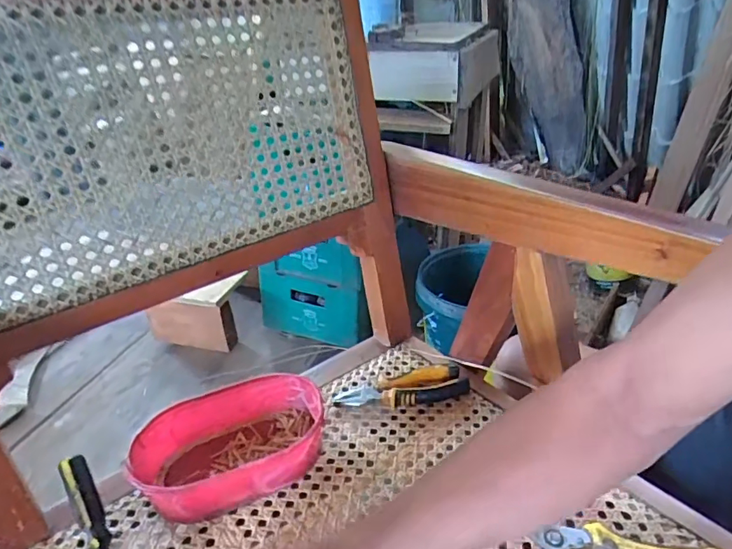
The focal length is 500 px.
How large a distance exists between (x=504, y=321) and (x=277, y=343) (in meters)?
1.005

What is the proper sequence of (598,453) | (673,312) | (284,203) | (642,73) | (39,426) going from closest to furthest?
1. (673,312)
2. (598,453)
3. (284,203)
4. (39,426)
5. (642,73)

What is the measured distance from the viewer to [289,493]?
51.2cm

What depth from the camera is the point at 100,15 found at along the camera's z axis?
0.431 metres

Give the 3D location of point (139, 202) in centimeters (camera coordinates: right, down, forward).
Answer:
(-20.9, -6.7, 47.9)

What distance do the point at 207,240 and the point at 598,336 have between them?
1.014 metres

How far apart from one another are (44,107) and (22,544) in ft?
1.269

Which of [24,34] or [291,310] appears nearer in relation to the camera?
[24,34]

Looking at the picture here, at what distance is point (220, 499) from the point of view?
0.485 m

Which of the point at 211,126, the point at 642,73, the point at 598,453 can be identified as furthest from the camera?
the point at 642,73

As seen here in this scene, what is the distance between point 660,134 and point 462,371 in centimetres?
205.6

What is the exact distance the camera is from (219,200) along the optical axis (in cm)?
52.2

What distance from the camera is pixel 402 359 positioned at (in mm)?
677

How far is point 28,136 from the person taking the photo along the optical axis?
1.387ft

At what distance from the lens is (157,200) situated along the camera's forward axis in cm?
48.8

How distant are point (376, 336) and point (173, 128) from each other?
384 mm

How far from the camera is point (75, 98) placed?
0.434 meters

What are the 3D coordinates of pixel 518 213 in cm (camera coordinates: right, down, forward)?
(15.2, -6.1, 49.0)

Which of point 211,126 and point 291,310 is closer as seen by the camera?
point 211,126

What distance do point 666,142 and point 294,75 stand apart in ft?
7.115

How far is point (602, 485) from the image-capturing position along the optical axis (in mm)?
337

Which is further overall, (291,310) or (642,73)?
(642,73)

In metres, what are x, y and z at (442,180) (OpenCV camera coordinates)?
(0.088, -0.107, 0.567)
